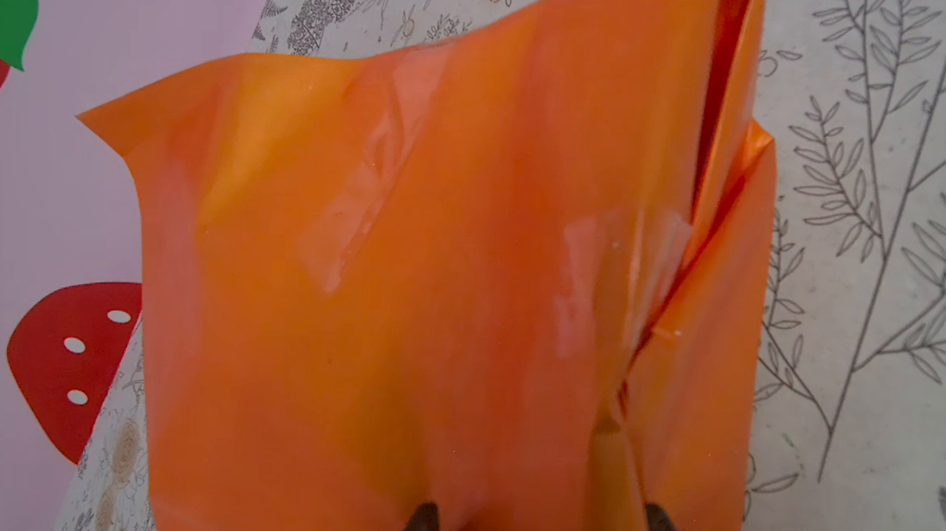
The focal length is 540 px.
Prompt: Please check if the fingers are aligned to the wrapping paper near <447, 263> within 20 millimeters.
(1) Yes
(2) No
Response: 2

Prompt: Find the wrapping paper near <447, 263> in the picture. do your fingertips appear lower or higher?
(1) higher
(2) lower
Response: 2

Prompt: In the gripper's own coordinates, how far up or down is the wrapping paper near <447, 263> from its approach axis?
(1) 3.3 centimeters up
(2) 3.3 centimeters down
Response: 1

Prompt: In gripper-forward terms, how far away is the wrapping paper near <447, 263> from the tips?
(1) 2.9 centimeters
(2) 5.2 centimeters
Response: 1

